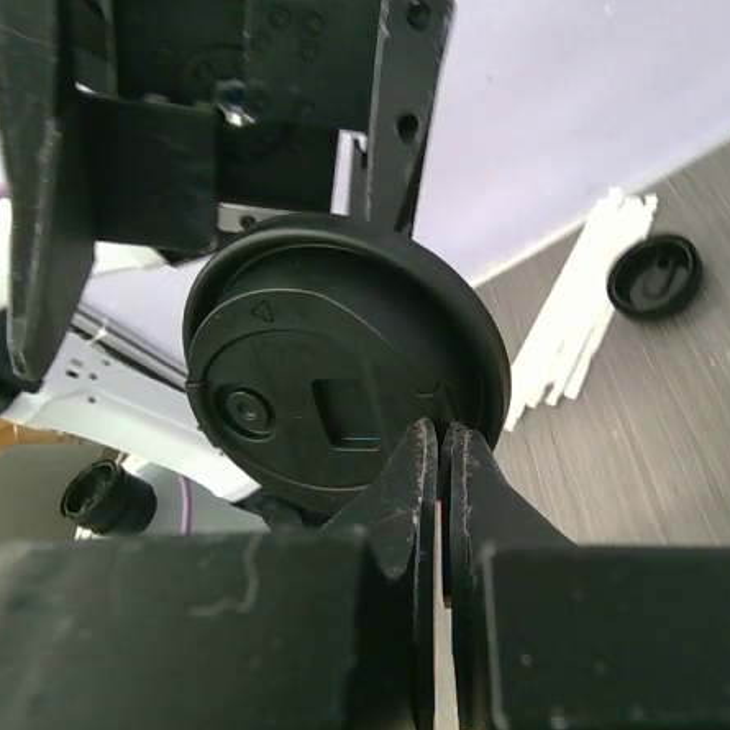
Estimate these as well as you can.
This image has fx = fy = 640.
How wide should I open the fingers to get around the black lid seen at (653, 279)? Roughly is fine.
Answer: 87 mm.
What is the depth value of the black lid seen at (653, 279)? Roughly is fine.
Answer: 614 mm.
